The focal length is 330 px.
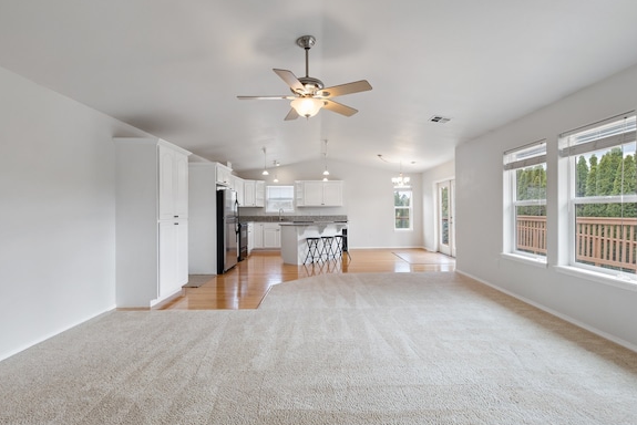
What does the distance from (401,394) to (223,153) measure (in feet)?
19.6

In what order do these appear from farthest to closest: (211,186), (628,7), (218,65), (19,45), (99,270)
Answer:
(211,186), (99,270), (218,65), (19,45), (628,7)

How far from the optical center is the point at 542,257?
13.1 ft

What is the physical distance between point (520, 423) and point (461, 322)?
1.63m

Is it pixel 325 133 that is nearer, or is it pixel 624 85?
pixel 624 85

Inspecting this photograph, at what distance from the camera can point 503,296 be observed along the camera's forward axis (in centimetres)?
436

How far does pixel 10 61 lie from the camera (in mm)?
2624

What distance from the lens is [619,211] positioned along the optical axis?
2888mm

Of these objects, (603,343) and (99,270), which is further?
(99,270)

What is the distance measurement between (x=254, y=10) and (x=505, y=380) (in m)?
3.06

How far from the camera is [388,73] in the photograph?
3303 millimetres

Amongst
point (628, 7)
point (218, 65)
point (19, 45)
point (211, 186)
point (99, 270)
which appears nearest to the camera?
point (628, 7)

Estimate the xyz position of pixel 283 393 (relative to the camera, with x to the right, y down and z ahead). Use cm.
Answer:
(-22, 115, 212)

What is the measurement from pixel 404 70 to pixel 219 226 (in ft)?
13.8

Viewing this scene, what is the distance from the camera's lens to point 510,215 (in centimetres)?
461

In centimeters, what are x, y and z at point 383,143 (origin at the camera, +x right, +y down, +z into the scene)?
(131, -138, 661)

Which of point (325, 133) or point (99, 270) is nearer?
point (99, 270)

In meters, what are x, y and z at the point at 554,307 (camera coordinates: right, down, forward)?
(2.60, 1.04, 3.57)

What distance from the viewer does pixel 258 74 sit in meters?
3.32

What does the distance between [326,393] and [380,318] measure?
5.07 feet

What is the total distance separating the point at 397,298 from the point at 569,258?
77.6 inches

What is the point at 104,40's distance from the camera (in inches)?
96.6

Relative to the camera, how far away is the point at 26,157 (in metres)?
2.92
